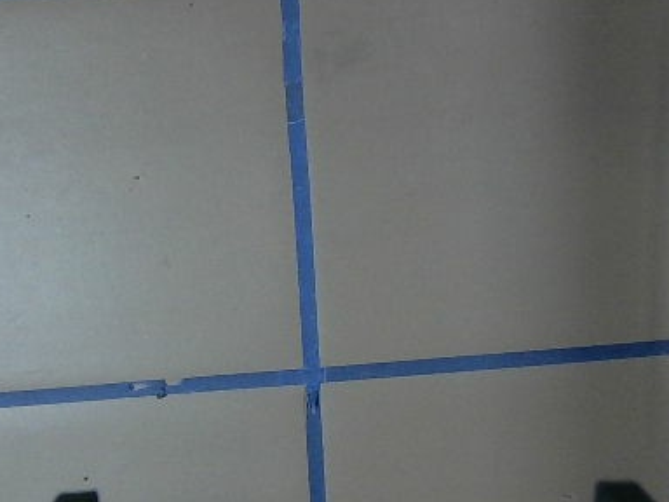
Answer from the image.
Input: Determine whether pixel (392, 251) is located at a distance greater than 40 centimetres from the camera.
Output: yes
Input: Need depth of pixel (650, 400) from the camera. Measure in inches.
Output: 20.6
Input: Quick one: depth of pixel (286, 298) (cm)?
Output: 48.6
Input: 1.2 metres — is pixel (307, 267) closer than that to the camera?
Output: yes
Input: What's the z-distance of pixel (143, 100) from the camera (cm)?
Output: 44.9
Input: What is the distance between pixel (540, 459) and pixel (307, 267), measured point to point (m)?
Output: 0.196
